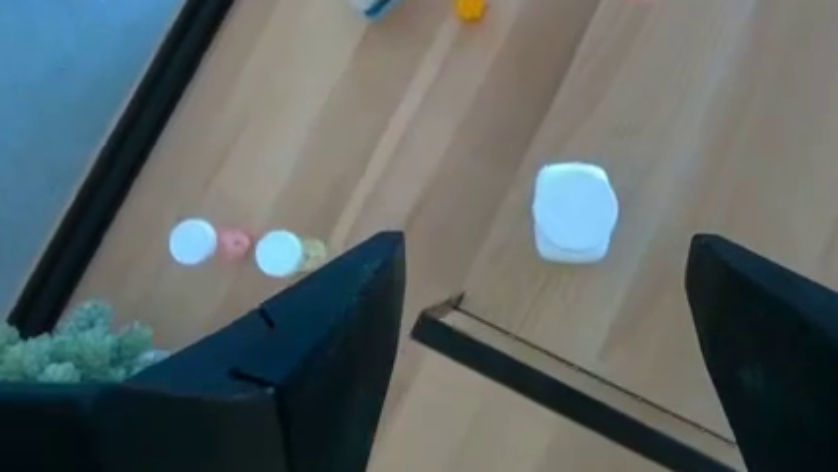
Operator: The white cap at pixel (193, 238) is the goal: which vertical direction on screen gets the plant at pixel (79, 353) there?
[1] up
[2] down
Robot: 1
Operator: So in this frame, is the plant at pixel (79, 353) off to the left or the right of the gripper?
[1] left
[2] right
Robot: 1
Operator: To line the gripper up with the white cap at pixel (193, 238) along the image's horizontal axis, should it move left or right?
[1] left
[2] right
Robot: 1
